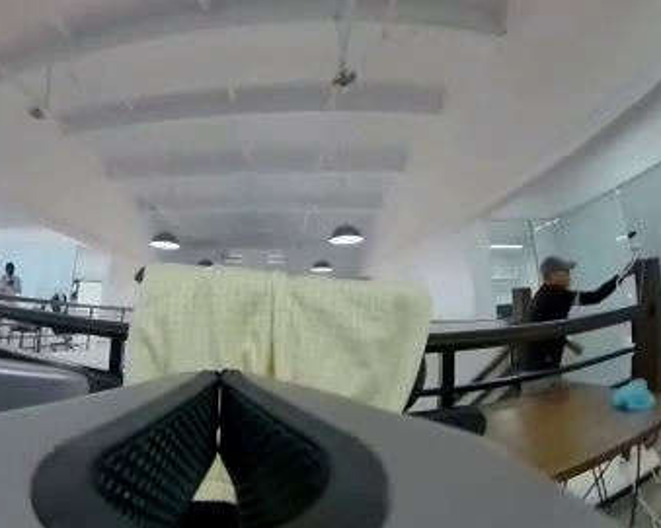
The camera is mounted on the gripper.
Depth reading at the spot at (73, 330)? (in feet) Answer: 3
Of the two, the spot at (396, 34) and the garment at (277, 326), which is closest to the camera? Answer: garment at (277, 326)
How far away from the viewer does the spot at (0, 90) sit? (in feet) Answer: 5
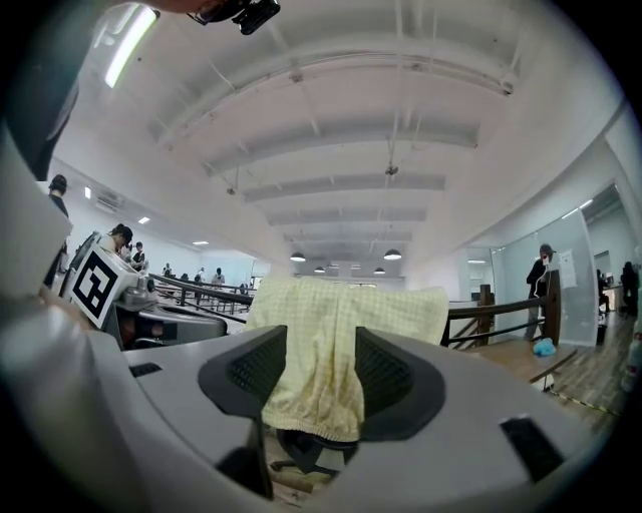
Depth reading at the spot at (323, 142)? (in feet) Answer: 8
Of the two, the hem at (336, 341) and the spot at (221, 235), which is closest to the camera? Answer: hem at (336, 341)
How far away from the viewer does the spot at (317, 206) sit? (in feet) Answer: 15
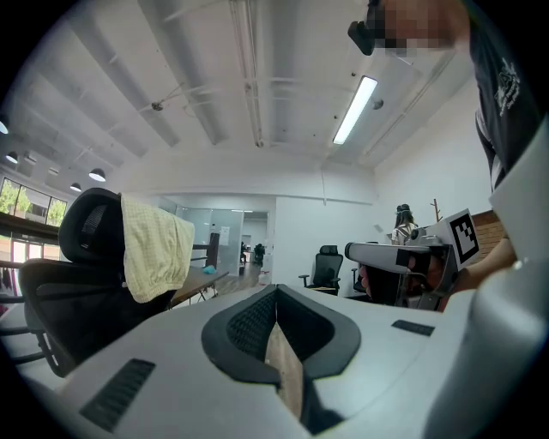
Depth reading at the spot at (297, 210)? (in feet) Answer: 9
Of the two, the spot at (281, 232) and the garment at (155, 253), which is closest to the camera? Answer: garment at (155, 253)
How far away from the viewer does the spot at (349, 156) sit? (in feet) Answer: 9
